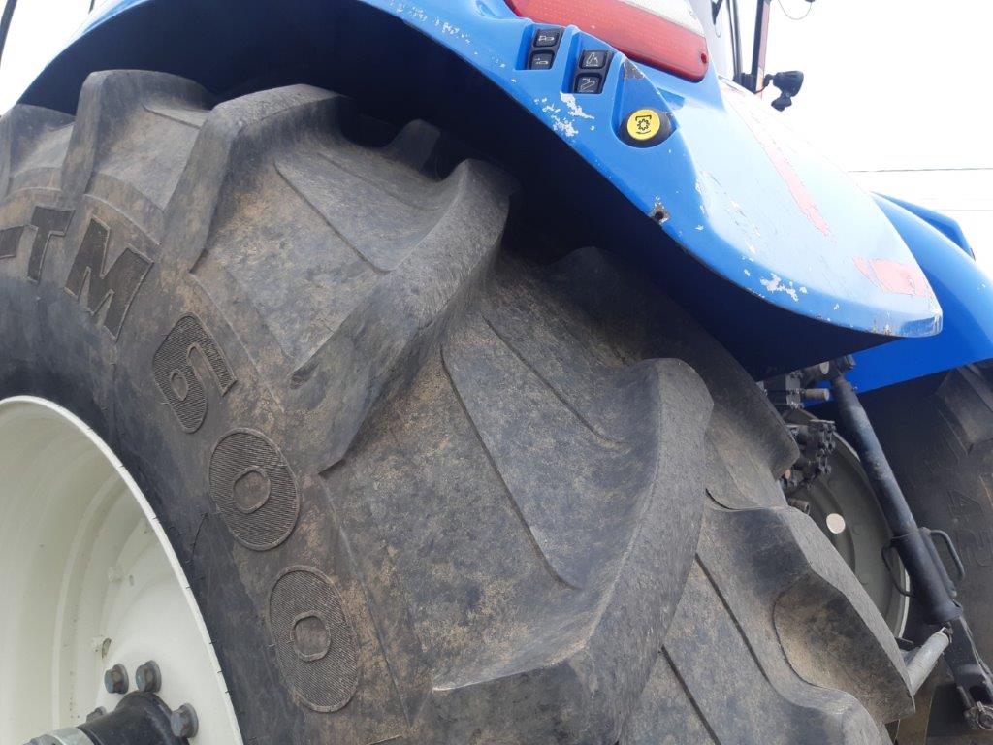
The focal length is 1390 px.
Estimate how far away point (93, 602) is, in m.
1.102
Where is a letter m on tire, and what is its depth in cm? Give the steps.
Position in the image: (109, 279)
Edges: (90, 218), (119, 333)
Size in pixels = sqrt((119 - 90)**2 + (333 - 218)**2) = 119 px
Actual size ~ 7.5 cm
Depth = focal length * actual size / size in pixels = 1390 * 7.5 / 119 = 87.6 cm
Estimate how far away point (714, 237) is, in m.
0.821
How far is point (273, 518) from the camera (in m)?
0.799
